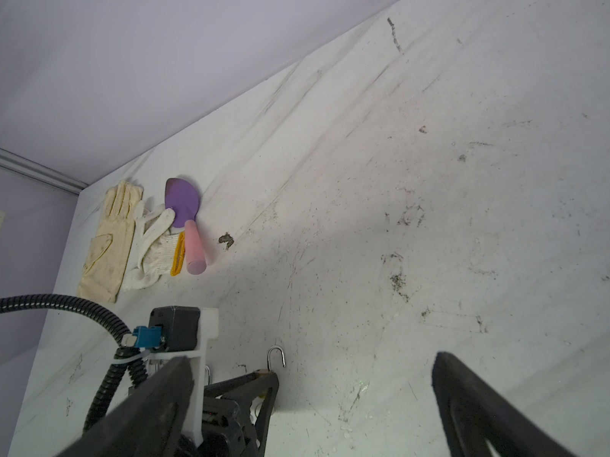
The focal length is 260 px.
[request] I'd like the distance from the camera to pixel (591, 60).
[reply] 24 cm
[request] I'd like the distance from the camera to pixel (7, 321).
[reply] 56 cm
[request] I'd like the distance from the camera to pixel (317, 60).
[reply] 42 cm
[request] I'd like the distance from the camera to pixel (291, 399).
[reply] 28 cm
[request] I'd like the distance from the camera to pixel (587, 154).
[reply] 22 cm
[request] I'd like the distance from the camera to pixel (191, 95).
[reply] 51 cm
